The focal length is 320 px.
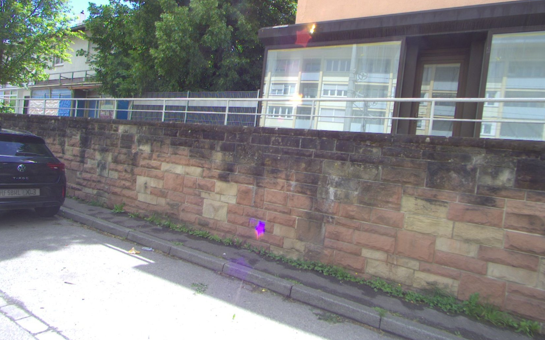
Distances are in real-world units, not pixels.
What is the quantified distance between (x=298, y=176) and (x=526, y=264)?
2684mm

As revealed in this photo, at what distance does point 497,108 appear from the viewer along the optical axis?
6349 millimetres

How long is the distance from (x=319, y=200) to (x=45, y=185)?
4.73 meters

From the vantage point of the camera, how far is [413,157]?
3880 millimetres

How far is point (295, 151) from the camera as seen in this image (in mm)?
4670

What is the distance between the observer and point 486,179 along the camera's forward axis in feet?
11.6

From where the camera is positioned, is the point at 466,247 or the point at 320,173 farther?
the point at 320,173

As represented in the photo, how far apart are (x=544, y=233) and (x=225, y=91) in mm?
8239

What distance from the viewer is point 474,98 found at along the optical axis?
3.76 metres

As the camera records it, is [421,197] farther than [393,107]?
No

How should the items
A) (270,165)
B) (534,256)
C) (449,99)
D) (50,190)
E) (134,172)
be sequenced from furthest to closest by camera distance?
1. (134,172)
2. (50,190)
3. (270,165)
4. (449,99)
5. (534,256)

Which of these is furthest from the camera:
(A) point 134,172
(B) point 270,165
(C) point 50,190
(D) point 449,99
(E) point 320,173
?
(A) point 134,172

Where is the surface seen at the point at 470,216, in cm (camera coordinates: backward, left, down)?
(-361, -218, 49)

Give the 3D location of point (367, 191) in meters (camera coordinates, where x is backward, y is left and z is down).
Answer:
(-4.14, -1.20, 0.27)

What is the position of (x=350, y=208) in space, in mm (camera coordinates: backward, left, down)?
(-4234, -1005, 483)

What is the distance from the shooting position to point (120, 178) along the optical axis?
664 centimetres

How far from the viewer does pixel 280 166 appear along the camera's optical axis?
4763 mm

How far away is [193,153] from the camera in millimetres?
5626

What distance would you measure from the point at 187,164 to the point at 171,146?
539 millimetres

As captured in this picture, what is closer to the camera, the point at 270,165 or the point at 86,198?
the point at 270,165

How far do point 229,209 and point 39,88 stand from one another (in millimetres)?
23361

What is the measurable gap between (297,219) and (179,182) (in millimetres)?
2381

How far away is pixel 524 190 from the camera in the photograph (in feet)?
11.0
